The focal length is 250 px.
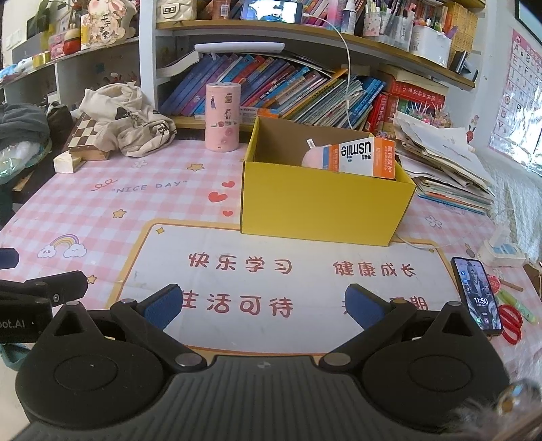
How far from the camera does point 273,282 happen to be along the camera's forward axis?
318mm

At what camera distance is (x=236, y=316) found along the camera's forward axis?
275mm

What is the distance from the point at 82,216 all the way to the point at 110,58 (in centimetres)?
79.9

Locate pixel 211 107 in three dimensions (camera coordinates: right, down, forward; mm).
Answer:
(-115, -273, 531)

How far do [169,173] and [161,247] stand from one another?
0.219m

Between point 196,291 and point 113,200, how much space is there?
26.9 centimetres

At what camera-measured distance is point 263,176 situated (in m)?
0.316

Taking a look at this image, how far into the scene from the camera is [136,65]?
752 mm

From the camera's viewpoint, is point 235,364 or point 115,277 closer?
point 235,364

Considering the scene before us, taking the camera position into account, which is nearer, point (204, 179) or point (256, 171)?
point (256, 171)

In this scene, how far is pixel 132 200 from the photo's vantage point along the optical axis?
1.392 feet

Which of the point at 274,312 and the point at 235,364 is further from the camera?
the point at 274,312

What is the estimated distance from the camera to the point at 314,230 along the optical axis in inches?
14.52

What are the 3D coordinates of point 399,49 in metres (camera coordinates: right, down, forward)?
(0.355, -0.452, 0.458)

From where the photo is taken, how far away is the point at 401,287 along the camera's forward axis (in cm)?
32.0

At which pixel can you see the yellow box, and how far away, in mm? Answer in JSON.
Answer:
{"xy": [321, 210], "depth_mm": 344}

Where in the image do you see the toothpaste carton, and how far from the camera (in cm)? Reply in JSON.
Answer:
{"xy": [363, 158], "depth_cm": 31.5}

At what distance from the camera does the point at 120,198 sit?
16.82 inches

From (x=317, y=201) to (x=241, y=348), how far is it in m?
0.209
